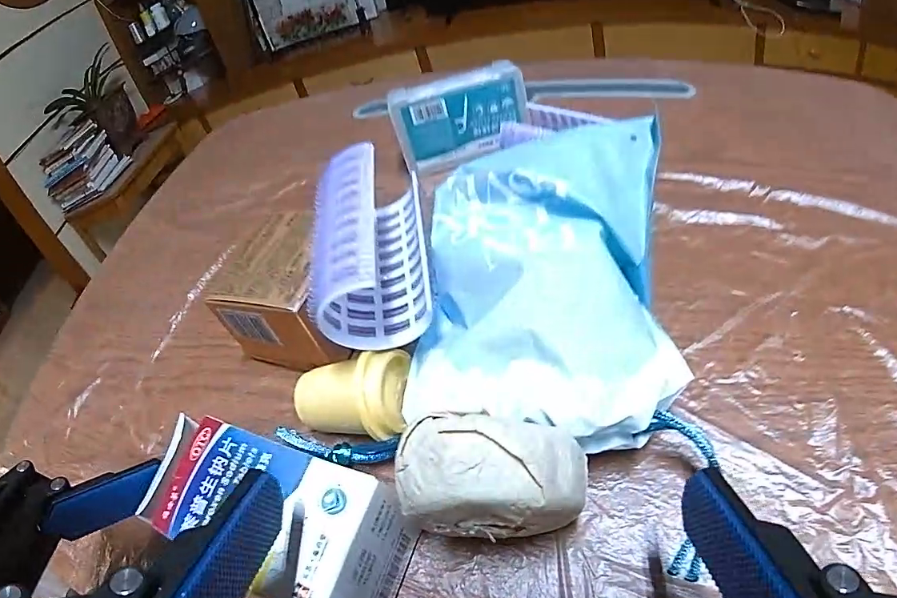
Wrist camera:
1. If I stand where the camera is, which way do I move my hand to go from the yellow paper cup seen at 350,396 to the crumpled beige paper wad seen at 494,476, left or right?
Right.
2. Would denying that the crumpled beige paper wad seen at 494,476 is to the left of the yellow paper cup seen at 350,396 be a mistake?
No.
